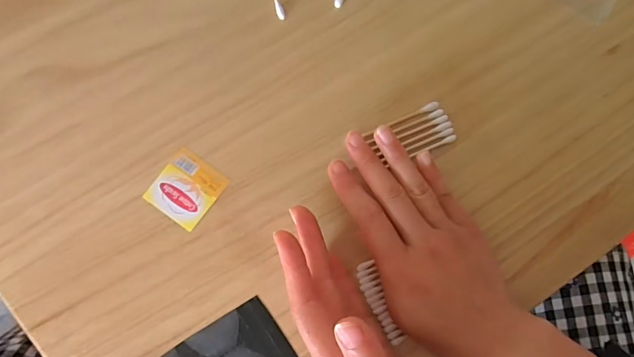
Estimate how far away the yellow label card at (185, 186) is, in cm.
27.7
